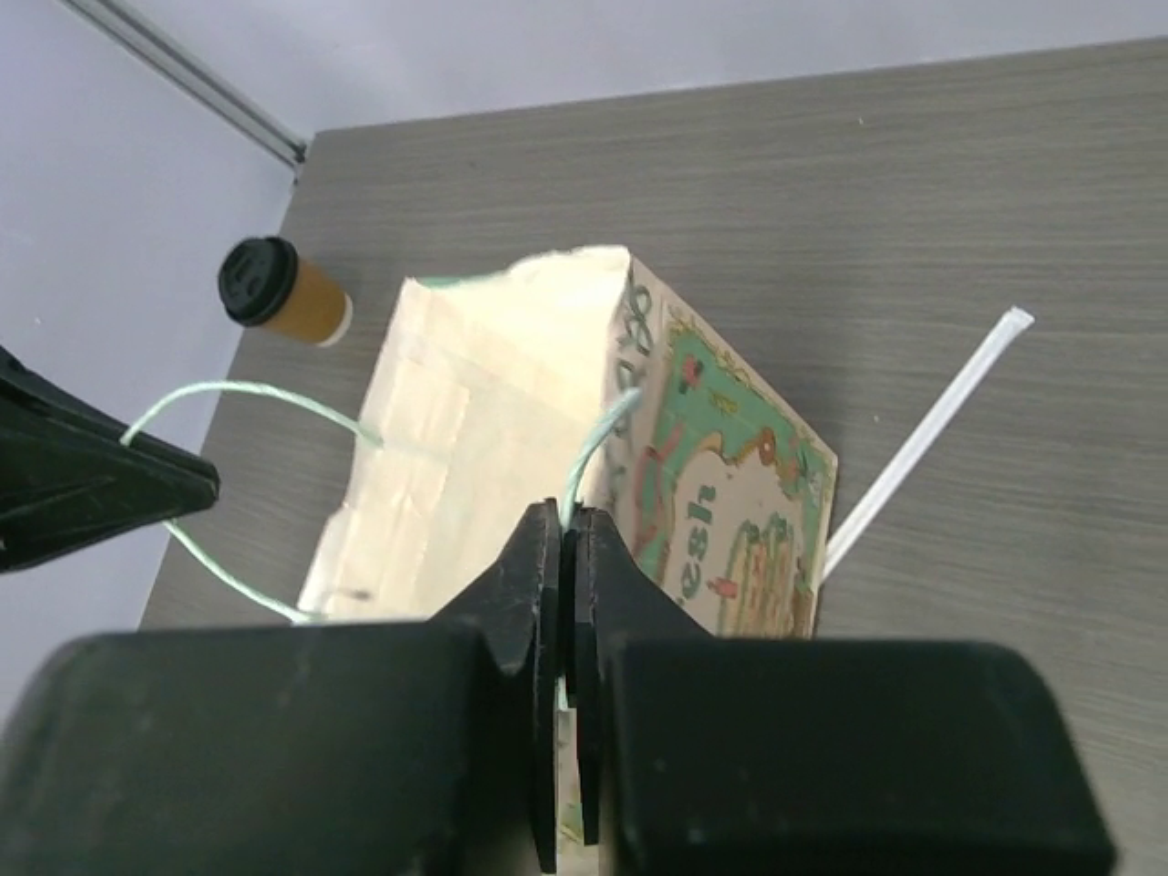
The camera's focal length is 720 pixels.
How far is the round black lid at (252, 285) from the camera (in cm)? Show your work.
Actual span ≈ 8.4 cm
Opposite edges: (235, 320), (277, 237)
Span in pixels = √((277 − 235)² + (320 − 237)²) = 93 px
Distance from the camera = focal length × actual span / span in pixels = 720 × 8.4 / 93 = 65.0 cm
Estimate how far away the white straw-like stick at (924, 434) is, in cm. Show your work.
Actual span ≈ 19.3 cm
Opposite edges: (825, 558), (1024, 311)
Span in pixels = √((1024 − 825)² + (558 − 311)²) = 317 px
Distance from the camera = focal length × actual span / span in pixels = 720 × 19.3 / 317 = 43.8 cm
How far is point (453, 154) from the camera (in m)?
0.711
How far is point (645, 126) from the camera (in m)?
0.607
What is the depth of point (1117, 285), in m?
0.413
